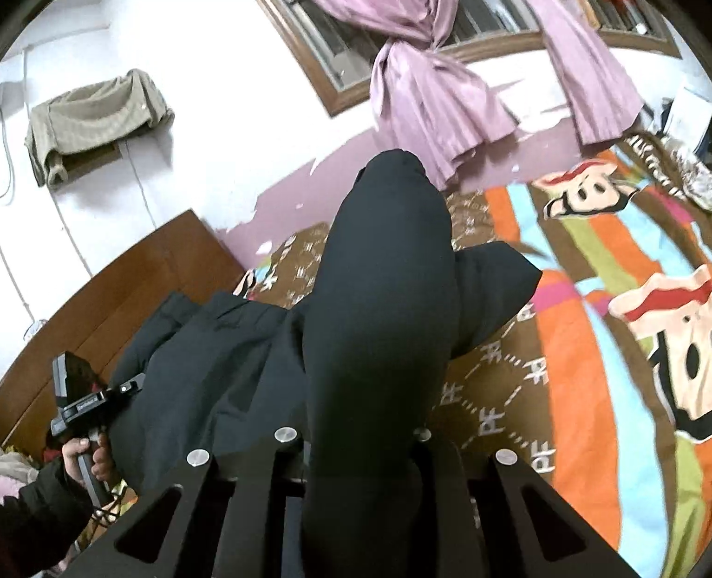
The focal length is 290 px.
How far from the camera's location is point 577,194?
0.59 metres

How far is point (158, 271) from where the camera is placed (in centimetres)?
102.8

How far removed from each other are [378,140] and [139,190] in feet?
3.74

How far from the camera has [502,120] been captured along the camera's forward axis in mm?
730

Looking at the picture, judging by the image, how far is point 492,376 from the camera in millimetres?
280

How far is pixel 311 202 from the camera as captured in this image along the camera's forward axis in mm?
1180

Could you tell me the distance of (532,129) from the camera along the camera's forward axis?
752mm

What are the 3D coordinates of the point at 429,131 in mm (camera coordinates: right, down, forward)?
(238, -508, 797)

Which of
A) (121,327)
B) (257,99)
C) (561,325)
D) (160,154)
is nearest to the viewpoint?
(561,325)

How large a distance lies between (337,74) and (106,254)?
120.5 cm

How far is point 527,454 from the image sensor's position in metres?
0.19

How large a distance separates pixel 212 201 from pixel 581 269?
151.8 cm

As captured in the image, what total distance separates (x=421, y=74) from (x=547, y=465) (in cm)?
101.5

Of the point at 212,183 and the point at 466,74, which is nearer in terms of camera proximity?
the point at 466,74

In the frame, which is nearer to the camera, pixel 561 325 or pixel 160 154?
pixel 561 325

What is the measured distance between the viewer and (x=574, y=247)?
1.534 ft

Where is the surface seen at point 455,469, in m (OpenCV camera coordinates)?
(0.028, 0.049, 0.063)

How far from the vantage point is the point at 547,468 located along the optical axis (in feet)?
0.57

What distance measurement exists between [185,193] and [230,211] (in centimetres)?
32.2

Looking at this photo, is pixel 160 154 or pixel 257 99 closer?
pixel 257 99

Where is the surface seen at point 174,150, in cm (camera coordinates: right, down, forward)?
(-94.6, -75.3, 115.6)

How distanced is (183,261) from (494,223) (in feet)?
4.12

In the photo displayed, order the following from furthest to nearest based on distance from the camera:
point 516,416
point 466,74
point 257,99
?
point 257,99, point 466,74, point 516,416
